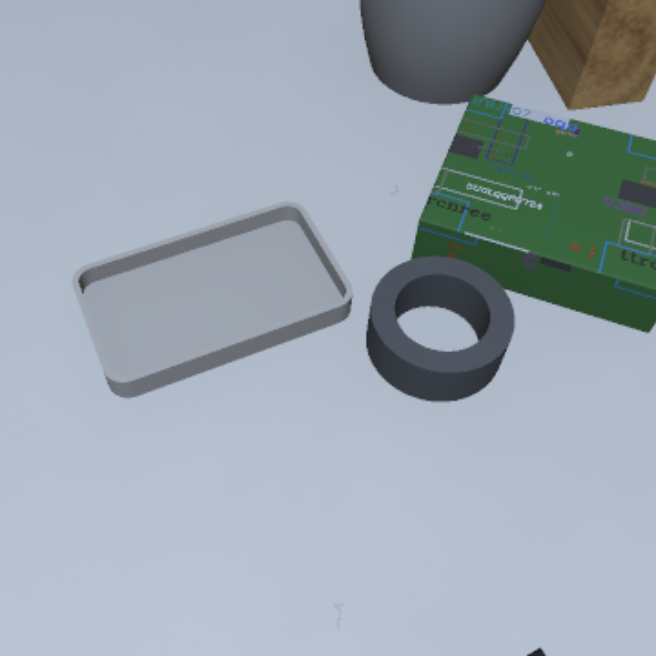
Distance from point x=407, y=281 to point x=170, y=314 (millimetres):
85
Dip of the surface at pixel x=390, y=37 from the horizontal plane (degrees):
81
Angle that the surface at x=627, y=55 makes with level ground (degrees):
90
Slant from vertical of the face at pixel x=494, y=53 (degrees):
10
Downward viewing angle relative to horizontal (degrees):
55
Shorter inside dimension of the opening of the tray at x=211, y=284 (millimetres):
49
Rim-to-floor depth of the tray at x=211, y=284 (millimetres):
8
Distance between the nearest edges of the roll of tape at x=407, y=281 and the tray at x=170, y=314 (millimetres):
8
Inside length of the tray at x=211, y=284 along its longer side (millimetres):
87
